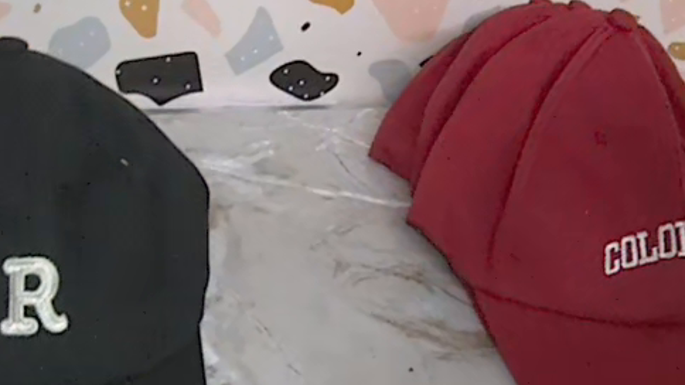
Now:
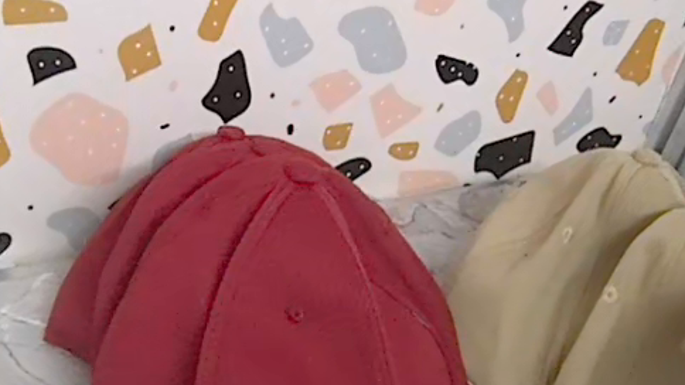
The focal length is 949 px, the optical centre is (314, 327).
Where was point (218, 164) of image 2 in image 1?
[542, 15]
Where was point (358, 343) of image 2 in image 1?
[654, 165]
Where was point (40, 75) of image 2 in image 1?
out of view
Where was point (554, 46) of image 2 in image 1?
out of view
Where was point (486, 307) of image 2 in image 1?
out of view
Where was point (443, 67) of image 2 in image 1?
out of view
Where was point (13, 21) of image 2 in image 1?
out of view
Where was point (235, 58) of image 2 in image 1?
out of view
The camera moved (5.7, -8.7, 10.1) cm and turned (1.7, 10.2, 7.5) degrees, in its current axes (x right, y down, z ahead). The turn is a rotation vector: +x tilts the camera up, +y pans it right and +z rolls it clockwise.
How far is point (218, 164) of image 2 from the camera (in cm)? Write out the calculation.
Match in image 1: (542, 15)
Lens distortion: small, but non-square pixels can throw off triangulation
Depth ≈ 46.7 cm
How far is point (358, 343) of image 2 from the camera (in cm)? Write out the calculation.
Match in image 1: (654, 165)
Lens distortion: small, but non-square pixels can throw off triangulation
Depth ≈ 41.1 cm
